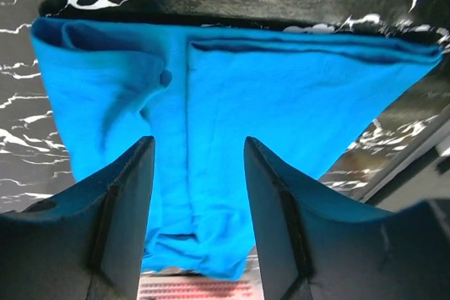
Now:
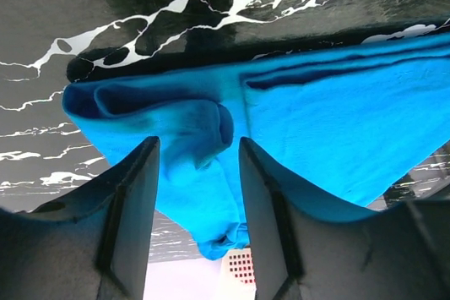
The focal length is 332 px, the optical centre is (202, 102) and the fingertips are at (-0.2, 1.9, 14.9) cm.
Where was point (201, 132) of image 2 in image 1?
[145, 88]
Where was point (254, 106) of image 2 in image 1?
[194, 72]
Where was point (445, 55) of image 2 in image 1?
[339, 52]
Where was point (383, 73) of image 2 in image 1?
[296, 58]
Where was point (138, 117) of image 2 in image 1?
[96, 56]
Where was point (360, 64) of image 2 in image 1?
[280, 46]
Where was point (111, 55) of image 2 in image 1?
out of view
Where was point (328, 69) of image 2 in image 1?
[255, 45]
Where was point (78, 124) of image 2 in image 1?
[40, 54]
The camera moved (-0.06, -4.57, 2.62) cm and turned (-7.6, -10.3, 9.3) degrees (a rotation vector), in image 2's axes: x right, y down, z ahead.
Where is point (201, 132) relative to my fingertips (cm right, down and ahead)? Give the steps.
Same point in image 1: (145, 88)
Lens distortion: small
Without the rotation = (145, 88) rotated by (7.6, 10.3, -9.3) degrees = (200, 49)
Parallax in y = 49 − 132 = -83 px
Pixels from centre = 49 − 102 = -53 px
Depth = (focal length × move down − pixels from centre × move ahead) / parallax = (332 × (-4.57) − (-53) × 2.62) / (-83) = (-1517.24 − (-138.86)) / (-83) = -1378.38 / (-83) = 16.6 cm
Right of the camera = (x − centre x) × depth / focal length = (201 − 202) × 16.6 / 332 = -0.1 cm
Down from the camera = (y − centre y) × depth / focal length = (132 − 102) × 16.6 / 332 = 1.5 cm
Offset = (right, down, depth) − fingertips = (-0.1, 1.5, 16.6) − (-0.2, 1.9, 14.9) = (0.1, -0.4, 1.7) cm
If I closed now, would that point be between the fingertips? maybe
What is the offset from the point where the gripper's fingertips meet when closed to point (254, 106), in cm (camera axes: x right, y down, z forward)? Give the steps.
Same point in image 1: (194, 72)
Lens distortion: small
Without the rotation = (194, 72) rotated by (7.6, 10.3, -9.3) degrees = (246, 23)
Parallax in y = 23 − 106 = -83 px
Pixels from centre = 23 − 102 = -79 px
Depth = (focal length × move down − pixels from centre × move ahead) / parallax = (332 × (-4.57) − (-79) × 2.62) / (-83) = (-1517.24 − (-206.98)) / (-83) = -1310.26 / (-83) = 15.8 cm
Right of the camera = (x − centre x) × depth / focal length = (254 − 202) × 15.8 / 332 = 2.5 cm
Down from the camera = (y − centre y) × depth / focal length = (106 − 102) × 15.8 / 332 = 0.2 cm
Offset = (right, down, depth) − fingertips = (2.5, 0.2, 15.8) − (-0.2, 1.9, 14.9) = (2.7, -1.7, 0.9) cm
If I closed now, would that point be between the fingertips? no
